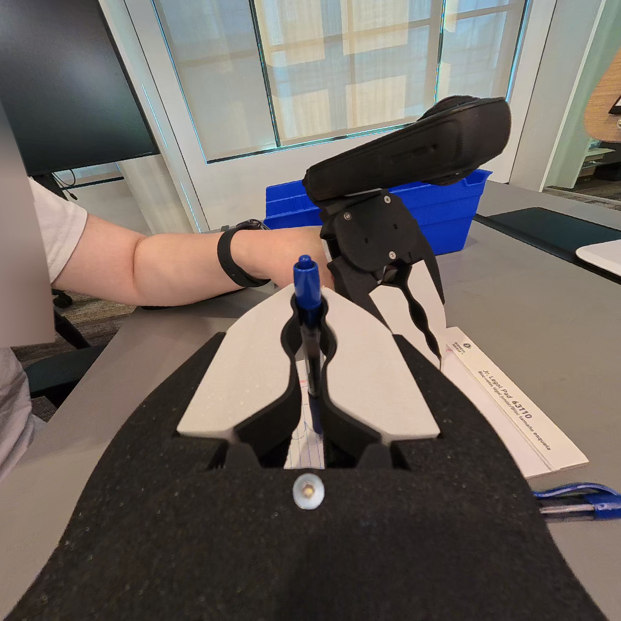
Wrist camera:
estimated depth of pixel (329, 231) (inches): 6.9
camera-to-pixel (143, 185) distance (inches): 89.9
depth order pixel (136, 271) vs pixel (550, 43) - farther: pixel (550, 43)
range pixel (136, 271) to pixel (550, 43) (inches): 149.1
